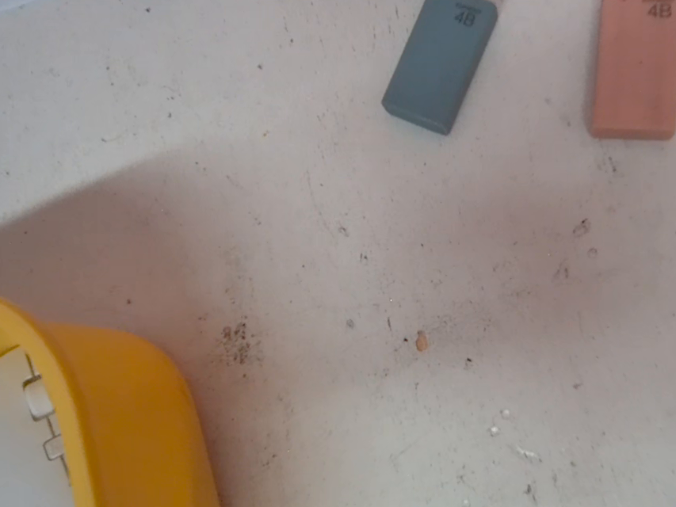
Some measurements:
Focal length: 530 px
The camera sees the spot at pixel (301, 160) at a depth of 208 mm.
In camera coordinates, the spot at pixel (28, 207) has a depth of 259 mm.
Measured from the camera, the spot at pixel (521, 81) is 178 mm away.
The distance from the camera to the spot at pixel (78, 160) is 252 mm.
